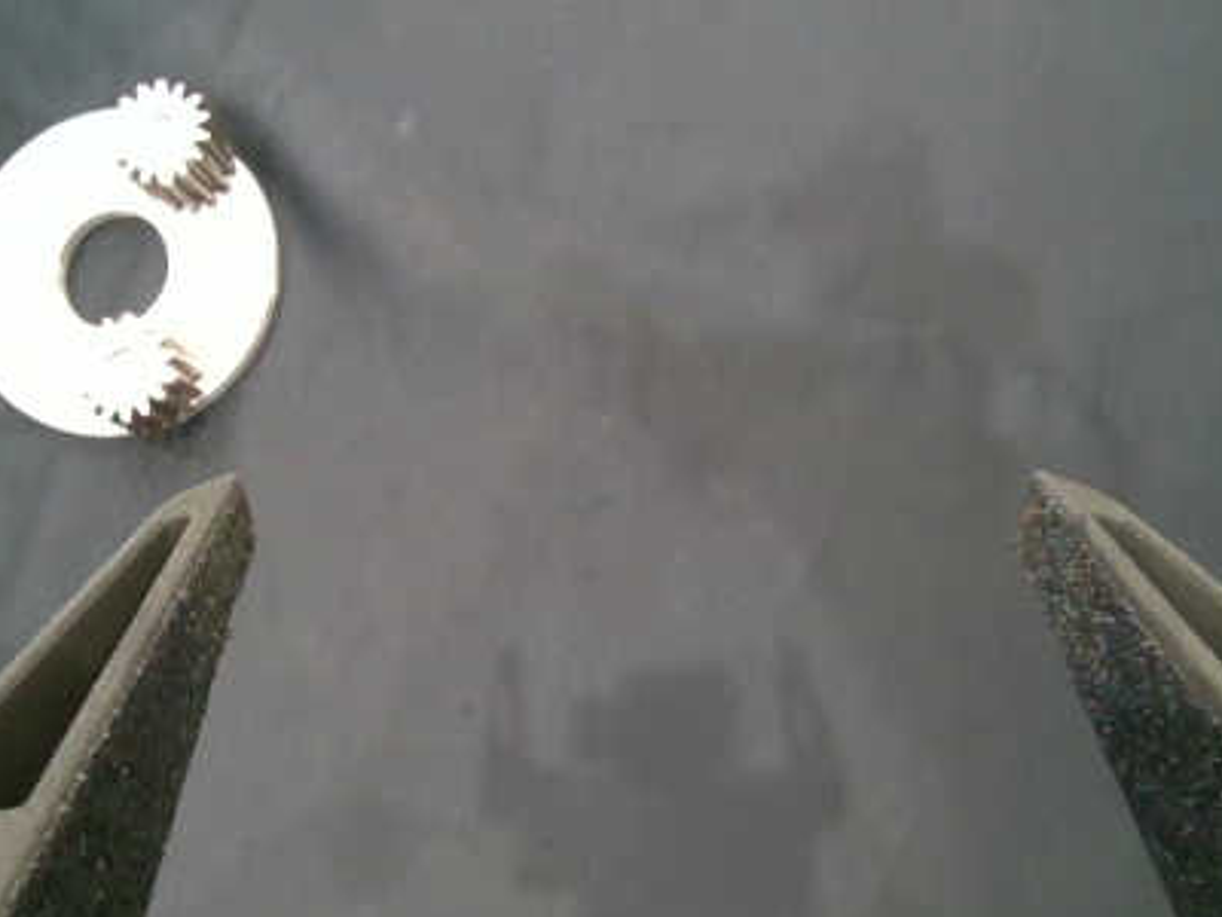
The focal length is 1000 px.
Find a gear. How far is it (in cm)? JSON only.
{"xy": [178, 157], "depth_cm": 38.1}
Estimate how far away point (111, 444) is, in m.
0.41
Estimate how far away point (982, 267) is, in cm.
37.2
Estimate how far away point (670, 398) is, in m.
0.38
